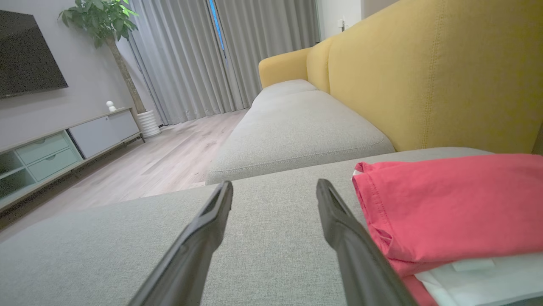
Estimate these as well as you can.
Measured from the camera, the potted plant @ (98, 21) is 237 cm away.
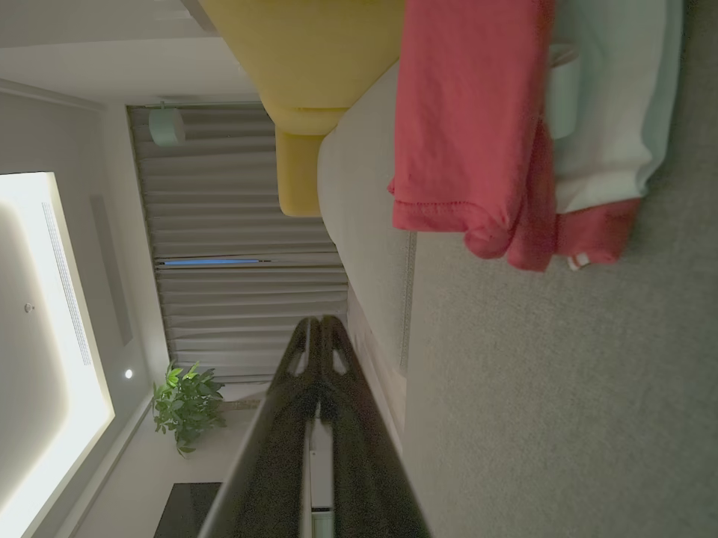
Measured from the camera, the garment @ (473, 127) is 18 cm away.
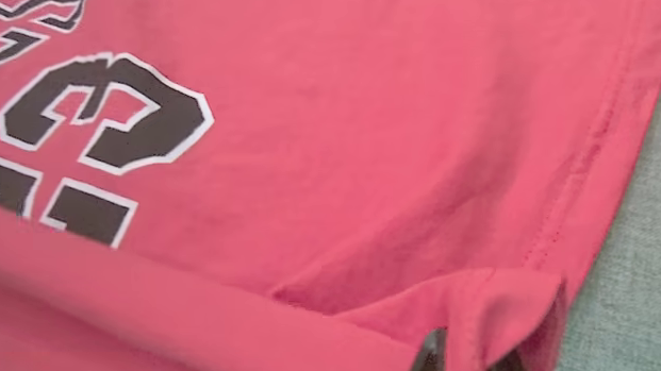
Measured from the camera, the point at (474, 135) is 16 cm away.
